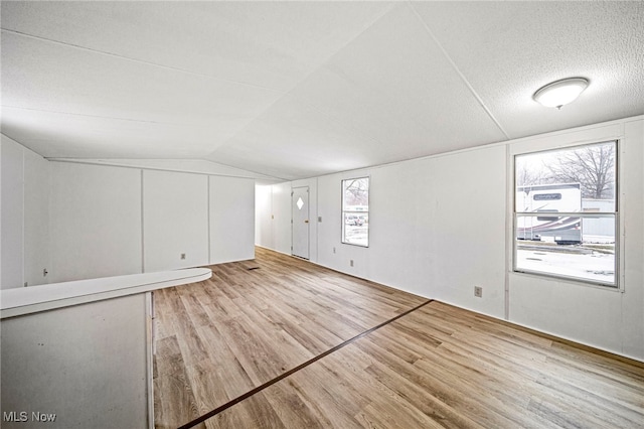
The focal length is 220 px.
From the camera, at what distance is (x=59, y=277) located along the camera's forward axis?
3957 millimetres

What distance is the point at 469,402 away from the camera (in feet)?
5.18

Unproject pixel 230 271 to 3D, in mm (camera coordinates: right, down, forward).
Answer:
(-2023, 1263, 4930)

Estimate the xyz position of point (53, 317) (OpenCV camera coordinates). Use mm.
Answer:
(-1202, 462, 995)

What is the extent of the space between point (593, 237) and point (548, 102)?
1.58 metres

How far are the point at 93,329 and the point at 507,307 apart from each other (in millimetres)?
3824

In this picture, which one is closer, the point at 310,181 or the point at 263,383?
the point at 263,383

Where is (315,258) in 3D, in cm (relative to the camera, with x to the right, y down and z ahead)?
(-17, 113, 571)

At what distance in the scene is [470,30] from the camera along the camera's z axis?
1239 mm

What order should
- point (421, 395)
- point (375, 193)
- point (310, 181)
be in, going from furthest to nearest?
point (310, 181) > point (375, 193) > point (421, 395)

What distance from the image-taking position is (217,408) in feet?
4.99

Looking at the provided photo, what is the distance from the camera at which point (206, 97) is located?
2.00 metres

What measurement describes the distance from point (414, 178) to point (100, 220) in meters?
5.81

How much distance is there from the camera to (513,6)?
42.9 inches

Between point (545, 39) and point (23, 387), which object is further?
point (545, 39)

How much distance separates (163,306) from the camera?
3.11 metres

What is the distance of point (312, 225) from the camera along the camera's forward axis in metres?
5.85

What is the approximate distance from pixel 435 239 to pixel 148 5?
3.74 m

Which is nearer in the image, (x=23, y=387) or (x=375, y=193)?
(x=23, y=387)

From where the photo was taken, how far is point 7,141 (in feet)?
8.17

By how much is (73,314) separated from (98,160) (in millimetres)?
4641

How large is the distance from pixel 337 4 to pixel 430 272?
11.4 ft

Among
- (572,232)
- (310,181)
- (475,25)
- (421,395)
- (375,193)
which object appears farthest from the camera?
(310,181)
